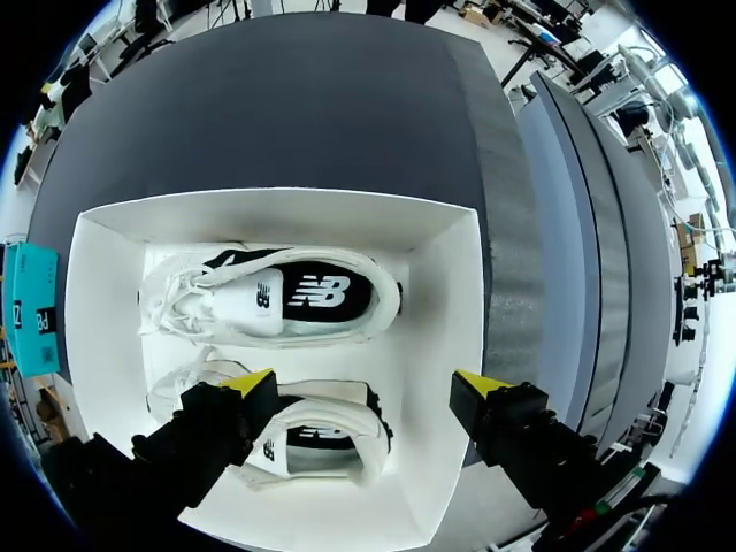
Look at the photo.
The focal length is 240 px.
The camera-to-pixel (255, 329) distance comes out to eighteen centimetres.
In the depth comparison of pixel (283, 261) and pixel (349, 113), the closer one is pixel (283, 261).
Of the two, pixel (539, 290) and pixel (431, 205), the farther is pixel (539, 290).
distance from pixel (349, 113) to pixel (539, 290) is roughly forty centimetres
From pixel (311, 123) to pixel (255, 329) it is twenty-eight centimetres.
